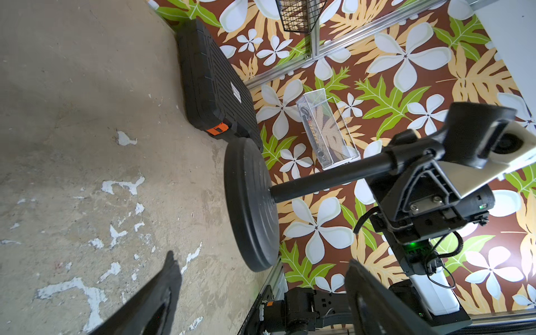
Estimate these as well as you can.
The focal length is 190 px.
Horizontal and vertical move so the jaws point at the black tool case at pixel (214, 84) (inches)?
left 4.9 and up 1.8
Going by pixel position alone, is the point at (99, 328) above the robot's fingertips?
no
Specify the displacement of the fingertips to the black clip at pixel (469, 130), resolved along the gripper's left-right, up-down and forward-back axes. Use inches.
right 6.6, up 1.7 and forward 3.4
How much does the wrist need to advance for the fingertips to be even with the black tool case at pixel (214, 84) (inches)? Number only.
16.6
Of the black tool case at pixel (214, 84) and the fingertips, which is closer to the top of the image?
the black tool case at pixel (214, 84)
